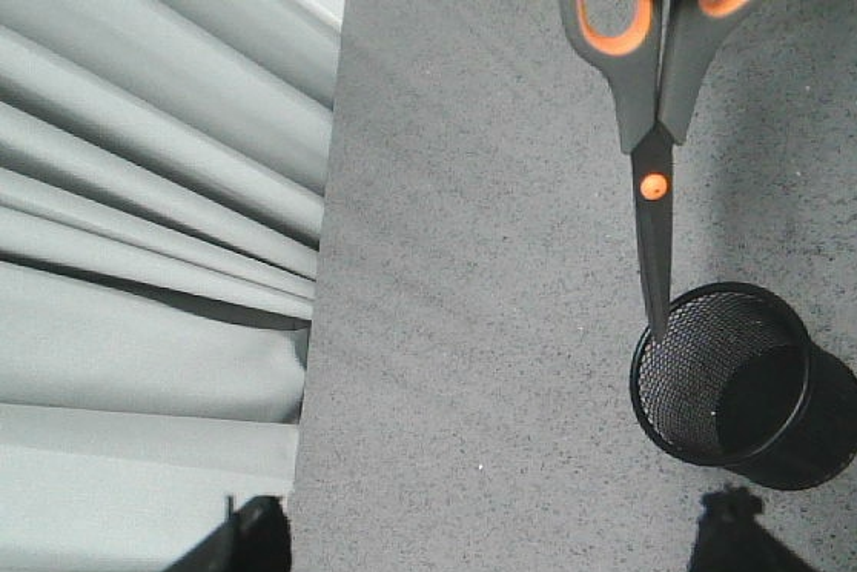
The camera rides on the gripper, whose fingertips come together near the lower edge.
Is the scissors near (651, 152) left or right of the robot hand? Right, I think.
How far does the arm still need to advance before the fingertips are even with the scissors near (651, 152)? 0.186 m along the approach axis.
